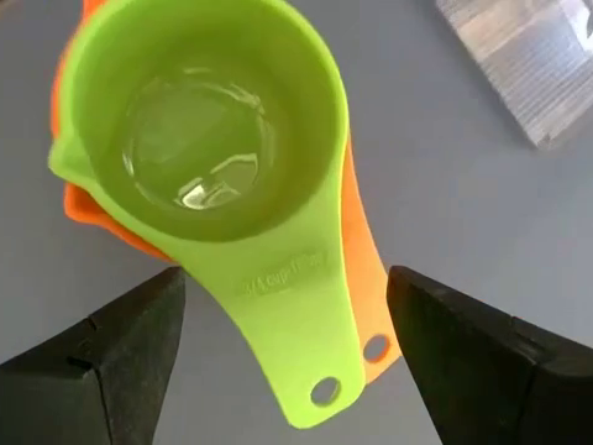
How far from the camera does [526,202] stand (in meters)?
0.201

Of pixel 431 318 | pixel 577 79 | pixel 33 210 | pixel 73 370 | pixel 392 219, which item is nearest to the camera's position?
pixel 73 370

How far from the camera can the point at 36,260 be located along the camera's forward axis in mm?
148

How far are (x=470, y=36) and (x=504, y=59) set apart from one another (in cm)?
2.1

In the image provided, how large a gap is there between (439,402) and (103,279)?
126 mm

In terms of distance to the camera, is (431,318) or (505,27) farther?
(505,27)

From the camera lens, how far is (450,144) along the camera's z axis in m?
0.194

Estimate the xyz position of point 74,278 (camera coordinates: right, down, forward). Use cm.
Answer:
(-8.7, 2.2, 15.0)

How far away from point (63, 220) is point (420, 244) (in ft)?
0.498

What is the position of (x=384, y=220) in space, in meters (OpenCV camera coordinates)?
(0.039, -0.001, 0.183)

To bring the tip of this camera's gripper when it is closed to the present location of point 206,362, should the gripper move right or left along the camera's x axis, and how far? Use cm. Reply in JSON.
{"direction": "left", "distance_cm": 3.7}

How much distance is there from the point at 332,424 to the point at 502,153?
146 mm

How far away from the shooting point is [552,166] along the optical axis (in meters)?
0.206

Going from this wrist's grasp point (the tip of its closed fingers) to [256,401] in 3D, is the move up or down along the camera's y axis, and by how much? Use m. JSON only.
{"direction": "down", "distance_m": 0.055}

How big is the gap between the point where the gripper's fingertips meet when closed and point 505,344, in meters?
0.053

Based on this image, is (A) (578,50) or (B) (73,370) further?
(A) (578,50)

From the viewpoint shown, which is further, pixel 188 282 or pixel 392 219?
pixel 392 219

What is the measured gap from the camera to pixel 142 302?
8.0 cm

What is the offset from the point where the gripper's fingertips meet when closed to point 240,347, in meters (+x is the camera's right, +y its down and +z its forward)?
(-0.024, 0.033, 0.055)

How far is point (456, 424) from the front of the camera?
0.082 meters

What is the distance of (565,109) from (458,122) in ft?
0.192

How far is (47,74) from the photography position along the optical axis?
15.3cm

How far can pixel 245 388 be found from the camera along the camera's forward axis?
163 mm

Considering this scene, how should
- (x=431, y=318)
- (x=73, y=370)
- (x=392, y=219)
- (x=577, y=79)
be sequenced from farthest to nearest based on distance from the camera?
(x=577, y=79)
(x=392, y=219)
(x=431, y=318)
(x=73, y=370)

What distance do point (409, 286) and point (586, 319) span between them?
157 millimetres

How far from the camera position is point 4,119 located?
14.8 centimetres

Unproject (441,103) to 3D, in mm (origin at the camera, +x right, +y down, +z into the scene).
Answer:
(67, -56, 194)
